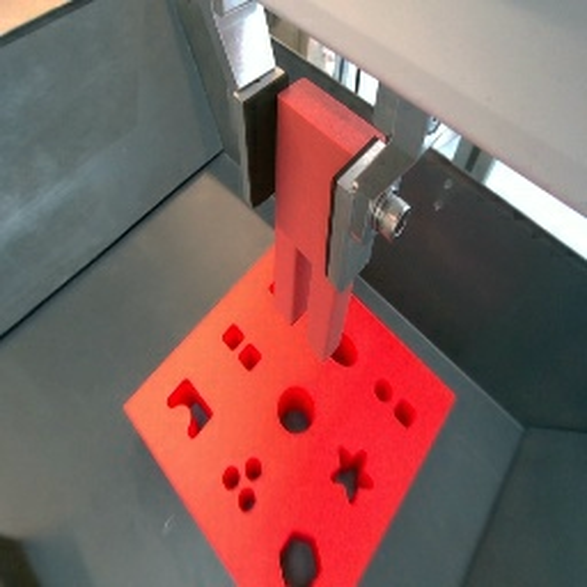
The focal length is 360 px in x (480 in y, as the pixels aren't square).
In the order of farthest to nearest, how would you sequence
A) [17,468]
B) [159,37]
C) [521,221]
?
[159,37] → [17,468] → [521,221]

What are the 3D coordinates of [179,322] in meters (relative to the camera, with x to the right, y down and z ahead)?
(-0.130, 0.026, 0.434)

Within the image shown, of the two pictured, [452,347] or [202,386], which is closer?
[202,386]

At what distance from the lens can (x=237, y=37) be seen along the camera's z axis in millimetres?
122

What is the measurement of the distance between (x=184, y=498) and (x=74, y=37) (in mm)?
442

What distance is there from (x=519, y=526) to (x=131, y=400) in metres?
0.376

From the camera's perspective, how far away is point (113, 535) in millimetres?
338

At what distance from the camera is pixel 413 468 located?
12.68 inches

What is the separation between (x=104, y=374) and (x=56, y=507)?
0.107m

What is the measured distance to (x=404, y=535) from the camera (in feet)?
1.130

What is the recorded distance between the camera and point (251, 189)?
151mm

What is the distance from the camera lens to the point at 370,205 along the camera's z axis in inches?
4.22

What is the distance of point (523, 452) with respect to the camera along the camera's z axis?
37.1 centimetres

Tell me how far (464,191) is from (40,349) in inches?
19.04

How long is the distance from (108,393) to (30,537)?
4.60 inches

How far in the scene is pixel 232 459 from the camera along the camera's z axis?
1.055 feet

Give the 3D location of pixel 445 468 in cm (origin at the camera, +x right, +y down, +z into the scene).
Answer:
(16.6, 13.8, 37.1)

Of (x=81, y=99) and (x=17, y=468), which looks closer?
(x=17, y=468)

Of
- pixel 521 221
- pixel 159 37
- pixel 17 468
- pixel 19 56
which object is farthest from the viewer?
pixel 159 37

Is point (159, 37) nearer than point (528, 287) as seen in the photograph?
No

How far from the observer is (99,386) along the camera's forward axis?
1.307 feet

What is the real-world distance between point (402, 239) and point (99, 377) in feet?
1.198

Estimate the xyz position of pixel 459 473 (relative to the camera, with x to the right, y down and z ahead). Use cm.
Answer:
(18.0, 14.1, 36.9)
